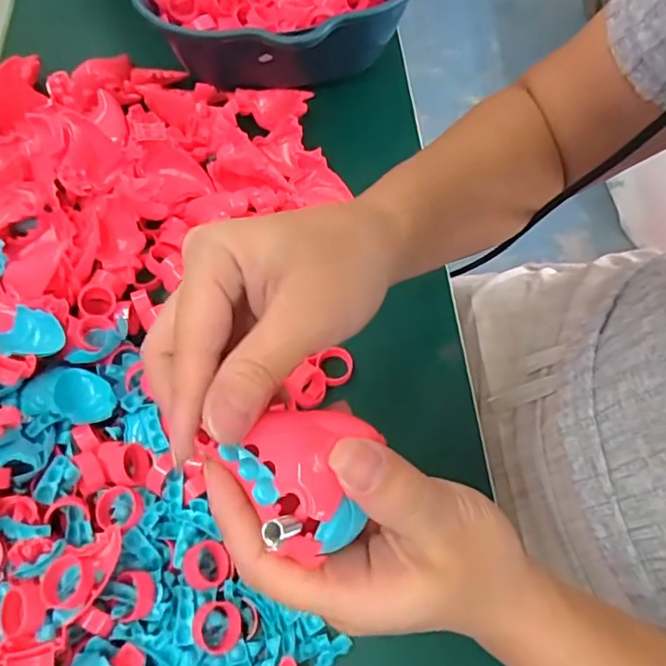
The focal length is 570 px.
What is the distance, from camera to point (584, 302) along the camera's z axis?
43.5cm

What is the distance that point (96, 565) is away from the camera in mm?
320

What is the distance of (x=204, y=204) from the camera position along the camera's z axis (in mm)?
443

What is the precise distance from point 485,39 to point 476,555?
1.76 m

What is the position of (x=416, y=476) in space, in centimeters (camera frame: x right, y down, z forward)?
(2.7, 4.7, 19.3)

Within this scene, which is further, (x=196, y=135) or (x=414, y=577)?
(x=196, y=135)

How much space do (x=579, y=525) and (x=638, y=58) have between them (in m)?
0.27

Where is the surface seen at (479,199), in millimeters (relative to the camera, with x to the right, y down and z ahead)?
(77, -71, 305)

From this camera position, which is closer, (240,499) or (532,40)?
(240,499)

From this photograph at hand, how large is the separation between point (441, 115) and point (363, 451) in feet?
5.23

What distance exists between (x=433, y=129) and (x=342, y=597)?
1.55 meters

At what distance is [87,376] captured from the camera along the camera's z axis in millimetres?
385

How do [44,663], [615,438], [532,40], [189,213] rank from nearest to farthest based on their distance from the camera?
[44,663], [615,438], [189,213], [532,40]

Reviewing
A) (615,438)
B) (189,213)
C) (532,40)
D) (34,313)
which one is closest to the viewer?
(615,438)

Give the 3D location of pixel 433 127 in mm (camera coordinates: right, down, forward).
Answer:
(277, -569, 1578)

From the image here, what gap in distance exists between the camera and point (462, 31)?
1640 mm

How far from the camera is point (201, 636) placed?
32.1 cm

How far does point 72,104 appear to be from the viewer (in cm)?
48.2

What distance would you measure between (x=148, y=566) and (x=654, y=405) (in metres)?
0.30

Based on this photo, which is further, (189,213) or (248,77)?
(248,77)

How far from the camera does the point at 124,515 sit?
34.6 centimetres

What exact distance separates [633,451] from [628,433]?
0.034ft

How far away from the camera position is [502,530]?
22.3 centimetres
